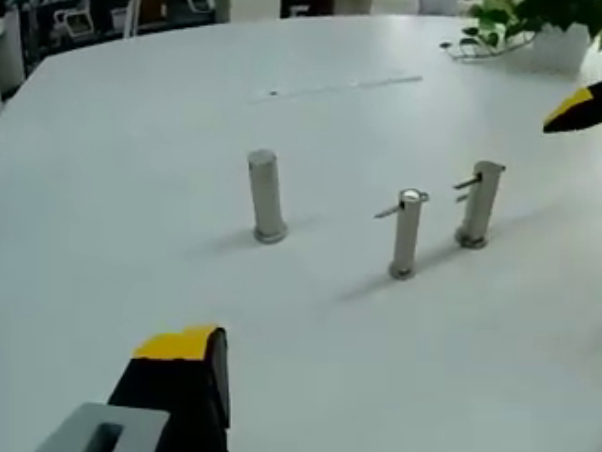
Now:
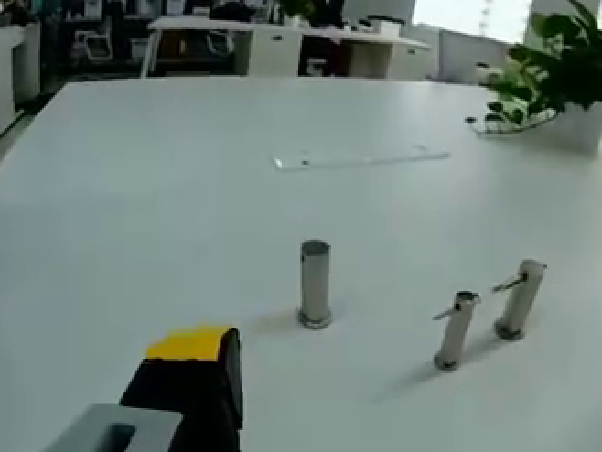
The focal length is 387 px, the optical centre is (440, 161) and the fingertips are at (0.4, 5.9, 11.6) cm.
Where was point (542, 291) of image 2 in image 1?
[501, 196]
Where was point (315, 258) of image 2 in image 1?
[262, 171]
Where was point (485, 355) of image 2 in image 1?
[445, 263]
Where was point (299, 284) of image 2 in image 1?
[258, 204]
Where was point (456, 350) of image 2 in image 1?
[408, 256]
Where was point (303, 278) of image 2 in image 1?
[253, 195]
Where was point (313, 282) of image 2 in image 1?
[264, 197]
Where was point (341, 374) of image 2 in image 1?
[294, 285]
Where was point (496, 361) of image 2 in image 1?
[457, 267]
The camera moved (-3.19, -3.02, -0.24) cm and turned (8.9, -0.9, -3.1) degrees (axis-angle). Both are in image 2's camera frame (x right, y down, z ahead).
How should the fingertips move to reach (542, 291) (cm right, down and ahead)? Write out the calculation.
Match in image 1: (501, 196)
Lens distortion: too large to triangulate
Estimated depth ≈ 35.2 cm
Right of the camera ≈ 9.9 cm
Down from the camera ≈ 12.7 cm
Offset = (right, down, depth) - fingertips = (9.9, 12.7, 35.2) - (0.4, 5.9, 11.6) = (9.5, 6.8, 23.6) cm
Between the fingers? no
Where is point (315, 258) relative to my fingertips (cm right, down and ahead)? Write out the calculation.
Match in image 1: (262, 171)
Lens distortion: too large to triangulate
Estimated depth ≈ 23.5 cm
Right of the camera ≈ -8.0 cm
Down from the camera ≈ 6.3 cm
Offset = (right, down, depth) - fingertips = (-8.0, 6.3, 23.5) - (0.4, 5.9, 11.6) = (-8.4, 0.4, 11.9) cm
Between the fingers? no
